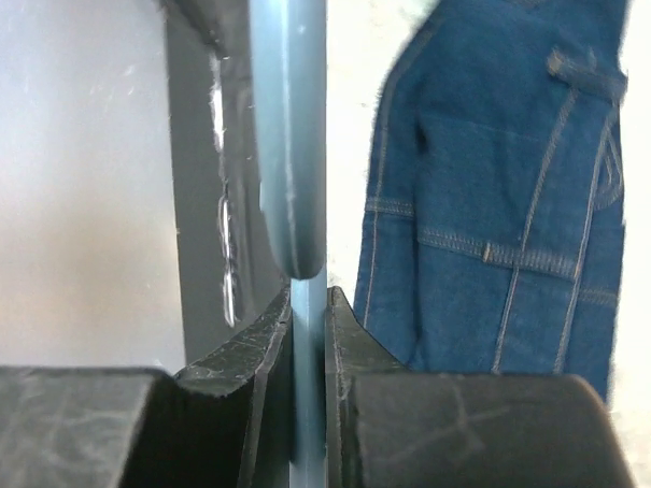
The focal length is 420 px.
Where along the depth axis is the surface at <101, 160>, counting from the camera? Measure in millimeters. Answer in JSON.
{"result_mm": 437}
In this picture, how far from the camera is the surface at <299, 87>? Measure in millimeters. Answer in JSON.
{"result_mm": 78}
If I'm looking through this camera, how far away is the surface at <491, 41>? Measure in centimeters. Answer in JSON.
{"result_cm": 28.2}
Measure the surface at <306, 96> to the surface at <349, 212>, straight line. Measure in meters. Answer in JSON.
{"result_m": 0.295}
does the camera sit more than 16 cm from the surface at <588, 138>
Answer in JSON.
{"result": true}
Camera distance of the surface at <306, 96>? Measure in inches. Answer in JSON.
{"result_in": 3.1}
